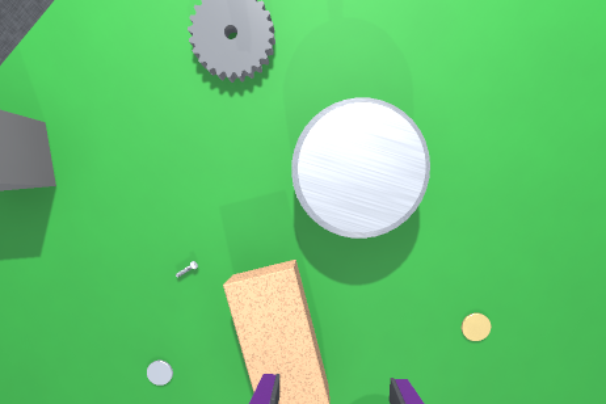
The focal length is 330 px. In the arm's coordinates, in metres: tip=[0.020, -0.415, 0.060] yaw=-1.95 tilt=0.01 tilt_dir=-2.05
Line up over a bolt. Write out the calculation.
Bolt: at (186, 269)
Going straight down, the gripper lands at: (325, 304)
Gap right in the picture ≈ -0.100 m
Gap up in the picture ≈ 0.025 m
Picture right, in the arm's axes = (cos(yaw), sin(yaw)) = (cos(-1.95), sin(-1.95)) = (-0.370, -0.929)
Picture up, in the arm's axes = (-sin(yaw), cos(yaw)) = (0.929, -0.370)
Move = gap right * picture right + gap up * picture up = -0.100 * (-0.370, -0.929) + 0.025 * (0.929, -0.370) = (0.060, 0.084) m
Goal = tip + move = (0.020, -0.415) + (0.060, 0.084) = (0.080, -0.331) m
Length of the move = sqrt(0.060^2 + 0.084^2) = 0.103 m
Already lined up (within 0.02 m)? 0.103 >= 0.02, so no
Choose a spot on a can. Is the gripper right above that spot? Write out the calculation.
Can: at (361, 168)
Going straight down, the gripper lands at: (325, 304)
Gap right in the picture ≈ 0.019 m
Gap up in the picture ≈ 0.097 m
Picture right, in the arm's axes = (cos(yaw), sin(yaw)) = (cos(-1.95), sin(-1.95)) = (-0.370, -0.929)
Picture up, in the arm's axes = (-sin(yaw), cos(yaw)) = (0.929, -0.370)
Move = gap right * picture right + gap up * picture up = 0.019 * (-0.370, -0.929) + 0.097 * (0.929, -0.370) = (0.083, -0.054) m
Goal = tip + move = (0.020, -0.415) + (0.083, -0.054) = (0.103, -0.469) m
Length of the move = sqrt(0.083^2 + (-0.054)^2) = 0.099 m
Lined up (within 0.02 m)? 0.099 >= 0.02, so no
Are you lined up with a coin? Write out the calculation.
Coin: at (476, 327)
Going straight down, the gripper lands at: (325, 304)
Gap right in the picture ≈ 0.113 m
Gap up in the picture ≈ -0.013 m
Picture right, in the arm's axes = (cos(yaw), sin(yaw)) = (cos(-1.95), sin(-1.95)) = (-0.370, -0.929)
Picture up, in the arm's axes = (-sin(yaw), cos(yaw)) = (0.929, -0.370)
Move = gap right * picture right + gap up * picture up = 0.113 * (-0.370, -0.929) + (-0.013) * (0.929, -0.370) = (-0.054, -0.100) m
Goal = tip + move = (0.020, -0.415) + (-0.054, -0.100) = (-0.034, -0.515) m
Length of the move = sqrt((-0.054)^2 + (-0.100)^2) = 0.114 m
Lined up (within 0.02 m)? 0.114 >= 0.02, so no
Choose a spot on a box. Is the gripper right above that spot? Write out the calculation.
Box: at (280, 336)
Going straight down, the gripper lands at: (325, 304)
Gap right in the picture ≈ -0.030 m
Gap up in the picture ≈ -0.012 m
Picture right, in the arm's axes = (cos(yaw), sin(yaw)) = (cos(-1.95), sin(-1.95)) = (-0.370, -0.929)
Picture up, in the arm's axes = (-sin(yaw), cos(yaw)) = (0.929, -0.370)
Move = gap right * picture right + gap up * picture up = -0.030 * (-0.370, -0.929) + (-0.012) * (0.929, -0.370) = (0.000, 0.032) m
Goal = tip + move = (0.020, -0.415) + (0.000, 0.032) = (0.020, -0.383) m
Length of the move = sqrt(0.000^2 + 0.032^2) = 0.032 m
Lined up (within 0.02 m)? 0.032 >= 0.02, so no
